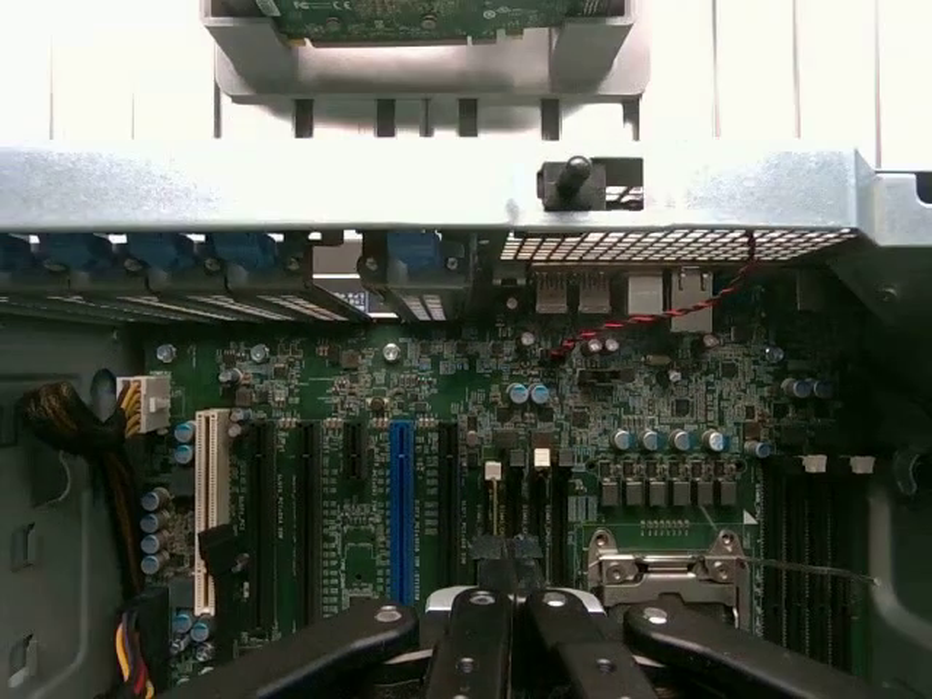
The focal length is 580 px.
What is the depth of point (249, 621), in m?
0.250
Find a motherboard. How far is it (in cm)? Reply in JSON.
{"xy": [380, 459], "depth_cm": 25.5}
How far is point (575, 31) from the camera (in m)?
0.239
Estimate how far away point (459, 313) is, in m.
0.226
